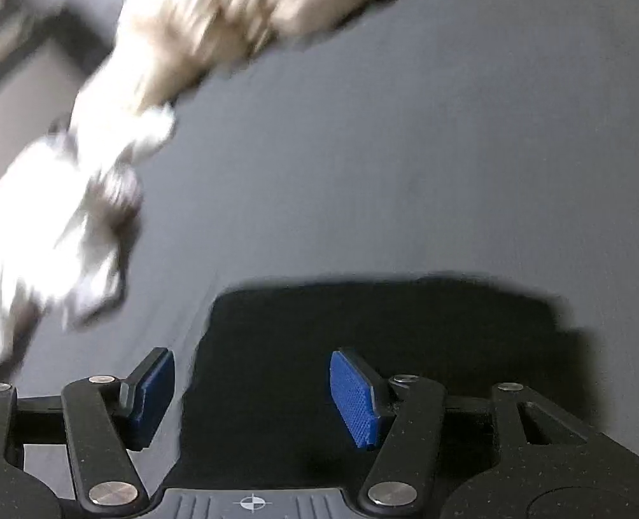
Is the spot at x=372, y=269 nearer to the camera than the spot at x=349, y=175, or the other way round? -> The spot at x=372, y=269
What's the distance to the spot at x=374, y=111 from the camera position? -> 390 millimeters
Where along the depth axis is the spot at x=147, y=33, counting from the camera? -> 706 millimeters
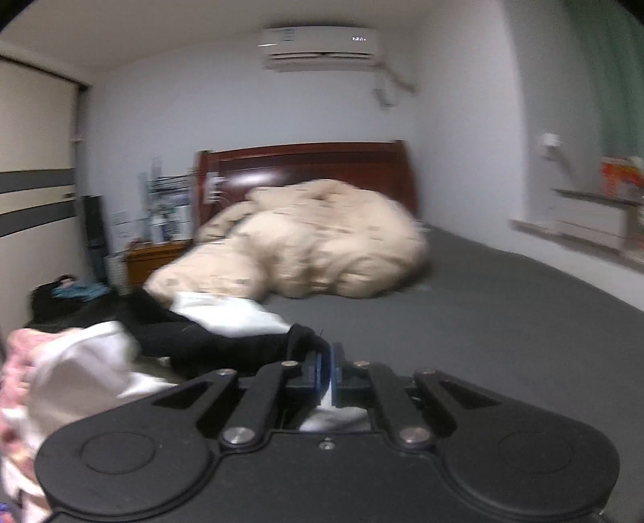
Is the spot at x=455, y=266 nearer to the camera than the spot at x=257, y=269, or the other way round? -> The spot at x=257, y=269
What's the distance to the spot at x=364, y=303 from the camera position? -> 750 millimeters
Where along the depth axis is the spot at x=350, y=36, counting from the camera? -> 1563 millimeters
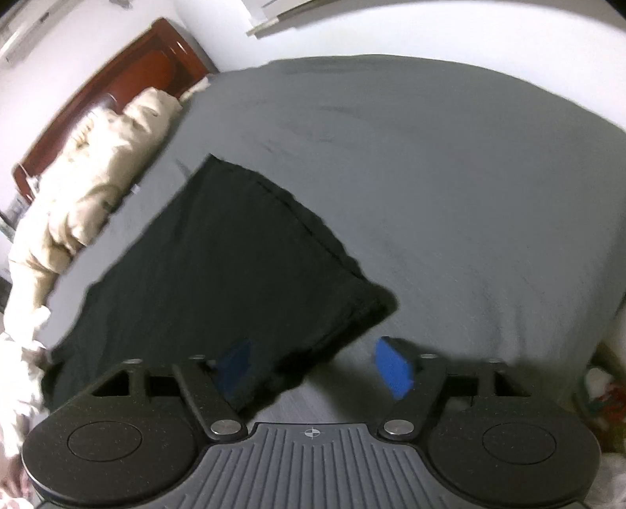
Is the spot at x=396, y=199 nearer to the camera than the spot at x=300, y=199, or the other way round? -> The spot at x=396, y=199
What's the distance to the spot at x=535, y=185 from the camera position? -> 168 millimeters
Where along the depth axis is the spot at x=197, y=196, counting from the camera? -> 399 millimeters
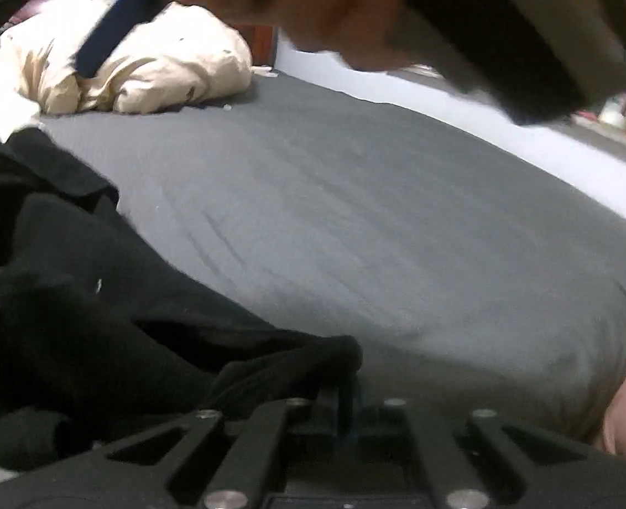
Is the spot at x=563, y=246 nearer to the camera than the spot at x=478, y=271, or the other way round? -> The spot at x=478, y=271
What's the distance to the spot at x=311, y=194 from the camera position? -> 414 millimeters
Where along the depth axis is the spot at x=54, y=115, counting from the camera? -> 673 millimeters
